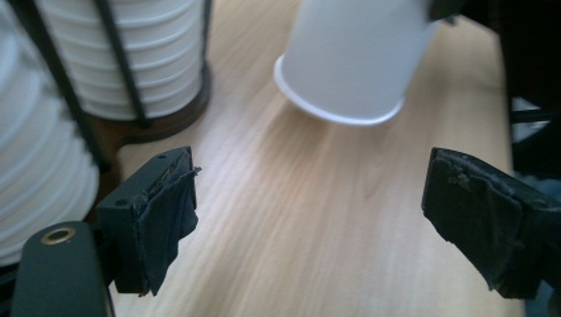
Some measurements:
Give me the direct distance from the spot at (115, 143) to the spot at (46, 213). I need it in centimetres. -> approx. 6.5cm
Which sits in front relative to the camera, the spot at (544, 262) or the spot at (371, 281)? -> the spot at (544, 262)
depth of the spot at (457, 264)
I need it in centimetres. -> approx. 20.4cm
